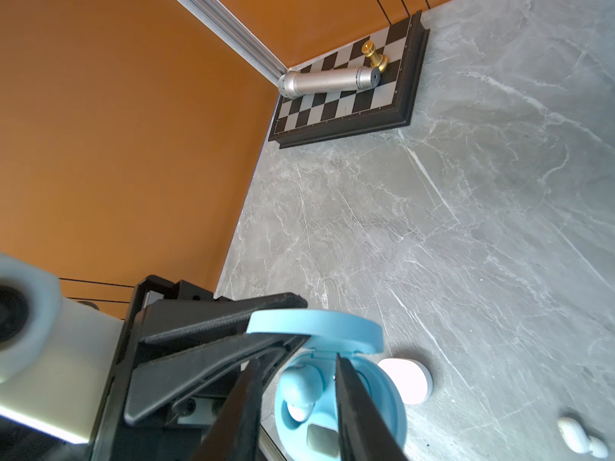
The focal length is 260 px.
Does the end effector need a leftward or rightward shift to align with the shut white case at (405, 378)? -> right
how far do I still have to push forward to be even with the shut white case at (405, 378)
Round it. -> roughly 12 cm
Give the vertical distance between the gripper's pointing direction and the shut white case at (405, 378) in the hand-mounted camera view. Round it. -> down by 18 cm
